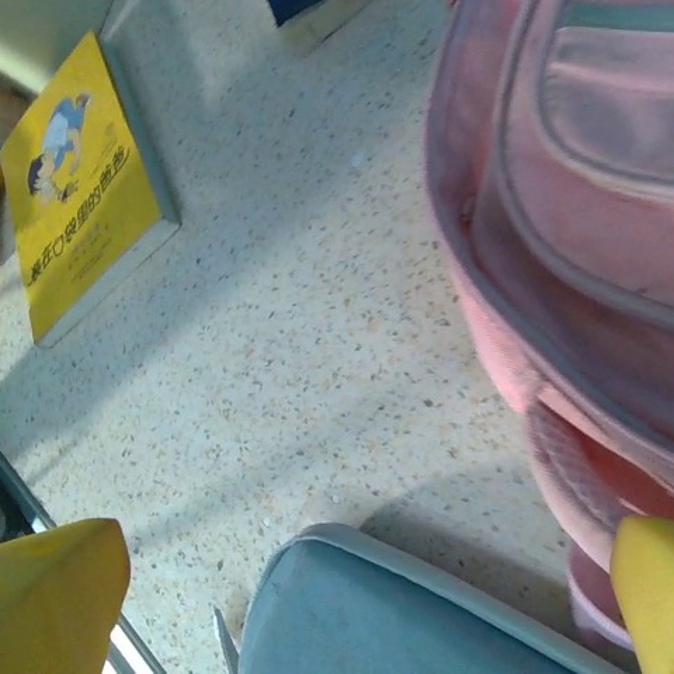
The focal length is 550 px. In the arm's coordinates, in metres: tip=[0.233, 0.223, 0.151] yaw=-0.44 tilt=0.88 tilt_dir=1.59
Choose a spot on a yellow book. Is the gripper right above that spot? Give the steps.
Yellow book: pixel (84, 183)
Where the gripper would land: (539, 527)
Offset right in the image ≈ -0.290 m
Offset up in the image ≈ 0.233 m
Image right, in the arm's axes = (cos(yaw), sin(yaw)) = (cos(-0.44), sin(-0.44)) = (0.905, -0.426)
Image up, in the arm's axes = (-sin(yaw), cos(yaw)) = (0.426, 0.905)
Move = offset right · image right + offset up · image up = -0.290 · (0.905, -0.426) + 0.233 · (0.426, 0.905) = (-0.163, 0.334) m
New position = tip + move = (0.233, 0.223) + (-0.163, 0.334) = (0.070, 0.557) m
Length of the move = √((-0.163)² + 0.334²) = 0.372 m
Lined up (within 0.02 m)? 0.372 ≥ 0.02, so no
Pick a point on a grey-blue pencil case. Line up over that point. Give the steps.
Grey-blue pencil case: pixel (400, 618)
Where the gripper would land: (539, 527)
Offset right in the image ≈ -0.047 m
Offset up in the image ≈ -0.031 m
Image right, in the arm's axes = (cos(yaw), sin(yaw)) = (cos(-0.44), sin(-0.44)) = (0.905, -0.426)
Image up, in the arm's axes = (-sin(yaw), cos(yaw)) = (0.426, 0.905)
Move = offset right · image right + offset up · image up = -0.047 · (0.905, -0.426) + (-0.031) · (0.426, 0.905) = (-0.056, -0.008) m
New position = tip + move = (0.233, 0.223) + (-0.056, -0.008) = (0.177, 0.215) m
Length of the move = √((-0.056)² + (-0.008)²) = 0.057 m
Lined up before moving (within 0.02 m)? 0.057 ≥ 0.02, so no
